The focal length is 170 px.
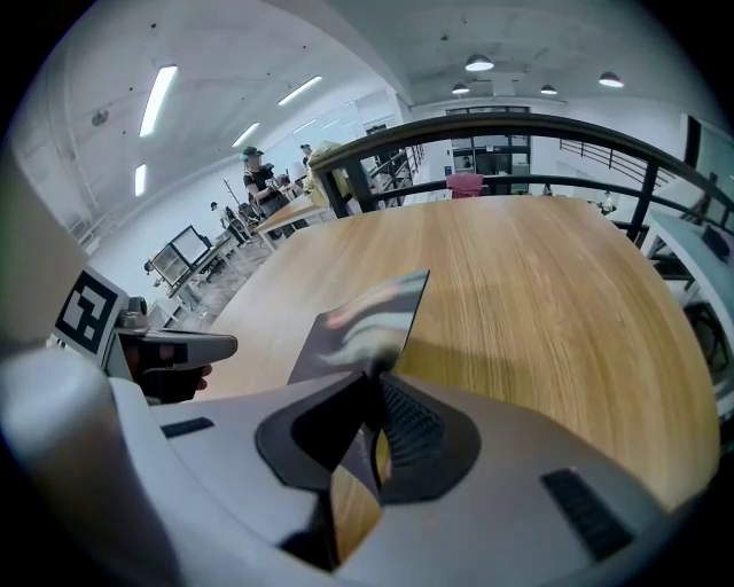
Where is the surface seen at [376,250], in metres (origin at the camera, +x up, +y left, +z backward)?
(0.092, -0.013, -0.413)

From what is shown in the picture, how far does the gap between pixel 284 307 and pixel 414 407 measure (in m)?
0.367

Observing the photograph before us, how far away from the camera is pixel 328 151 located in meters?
0.584

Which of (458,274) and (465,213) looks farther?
(465,213)

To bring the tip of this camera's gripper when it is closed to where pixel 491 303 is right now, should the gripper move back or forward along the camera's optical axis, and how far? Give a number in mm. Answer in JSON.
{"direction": "forward", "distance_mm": 116}

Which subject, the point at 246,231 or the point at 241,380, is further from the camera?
the point at 246,231

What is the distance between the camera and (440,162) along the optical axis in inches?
184.16

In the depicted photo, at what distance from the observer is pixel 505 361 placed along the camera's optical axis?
164mm

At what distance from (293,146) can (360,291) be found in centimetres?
625.3

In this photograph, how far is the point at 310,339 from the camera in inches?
10.76

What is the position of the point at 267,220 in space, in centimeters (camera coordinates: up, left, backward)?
(65.0, 99.8, -144.9)

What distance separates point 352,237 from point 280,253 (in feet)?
1.046

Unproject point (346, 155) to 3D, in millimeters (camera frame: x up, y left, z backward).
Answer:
(515, 95, -566)

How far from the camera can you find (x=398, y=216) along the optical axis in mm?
519

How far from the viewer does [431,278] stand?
296 mm

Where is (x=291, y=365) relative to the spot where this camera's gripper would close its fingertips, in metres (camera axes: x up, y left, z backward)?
(-0.073, 0.123, -0.146)

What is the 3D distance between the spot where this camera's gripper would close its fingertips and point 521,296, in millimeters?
258

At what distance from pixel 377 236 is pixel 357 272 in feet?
0.485

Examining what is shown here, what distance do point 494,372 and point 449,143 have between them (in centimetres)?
664.2

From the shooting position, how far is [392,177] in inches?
72.19

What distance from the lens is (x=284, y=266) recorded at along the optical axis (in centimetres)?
52.0

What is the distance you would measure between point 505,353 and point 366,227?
1.585ft

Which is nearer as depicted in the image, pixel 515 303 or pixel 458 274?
pixel 515 303

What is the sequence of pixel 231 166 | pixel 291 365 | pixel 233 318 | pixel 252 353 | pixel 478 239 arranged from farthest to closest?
pixel 231 166
pixel 233 318
pixel 478 239
pixel 252 353
pixel 291 365

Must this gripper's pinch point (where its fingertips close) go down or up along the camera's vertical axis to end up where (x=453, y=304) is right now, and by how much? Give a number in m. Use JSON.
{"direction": "up", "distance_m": 0.029}

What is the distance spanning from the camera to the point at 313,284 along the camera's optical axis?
1.287ft

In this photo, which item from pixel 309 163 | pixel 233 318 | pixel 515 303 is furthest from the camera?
pixel 309 163
